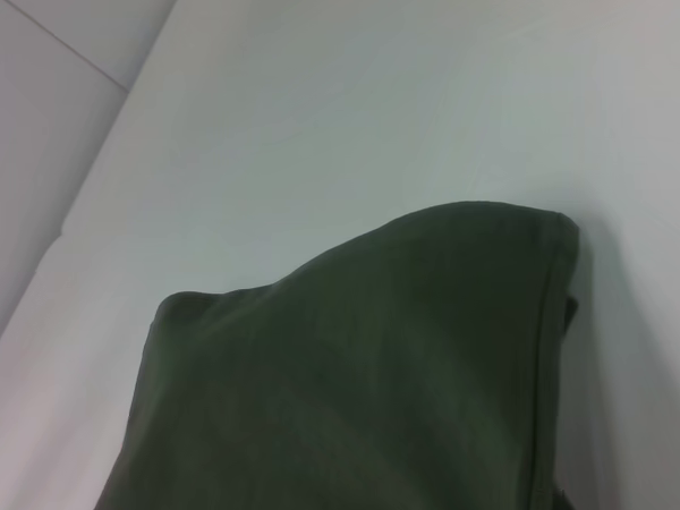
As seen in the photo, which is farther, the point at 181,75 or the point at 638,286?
the point at 181,75

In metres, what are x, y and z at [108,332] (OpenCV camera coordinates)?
(-0.184, 0.062, 0.551)

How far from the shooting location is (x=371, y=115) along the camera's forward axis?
1.398 ft

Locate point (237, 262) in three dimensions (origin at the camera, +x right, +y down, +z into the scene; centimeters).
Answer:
(-6.8, 0.5, 45.3)

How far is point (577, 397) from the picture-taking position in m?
0.228

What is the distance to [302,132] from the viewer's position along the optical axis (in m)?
0.484

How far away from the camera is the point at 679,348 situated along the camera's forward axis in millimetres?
212

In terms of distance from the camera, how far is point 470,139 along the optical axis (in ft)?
1.117

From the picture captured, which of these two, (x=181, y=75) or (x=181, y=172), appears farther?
(x=181, y=75)

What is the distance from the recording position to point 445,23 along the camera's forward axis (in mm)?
419

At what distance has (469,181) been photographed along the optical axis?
12.73 inches

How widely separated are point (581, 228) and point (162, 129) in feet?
1.830

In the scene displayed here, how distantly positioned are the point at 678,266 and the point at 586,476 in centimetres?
7.5

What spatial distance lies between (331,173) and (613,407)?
24.7 centimetres

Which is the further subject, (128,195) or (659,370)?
(128,195)

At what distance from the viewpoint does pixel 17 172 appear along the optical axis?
2.660ft

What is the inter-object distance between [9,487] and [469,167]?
433 mm
